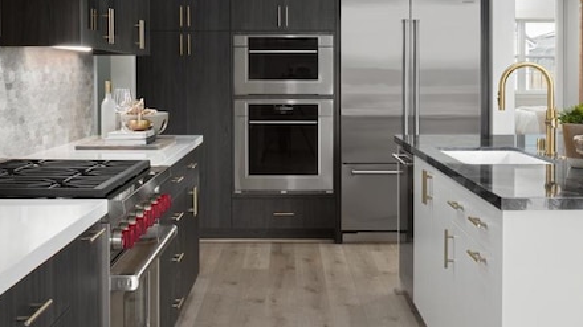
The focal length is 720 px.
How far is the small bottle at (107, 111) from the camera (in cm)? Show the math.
Opposite edges: (107, 80), (106, 135)
Actual size ≈ 30.1 cm
Size in pixels = √((107 − 106)² + (135 − 80)²) = 55 px
Distance from the camera = focal length × actual size / size in pixels = 720 × 30.1 / 55 = 394.0 cm
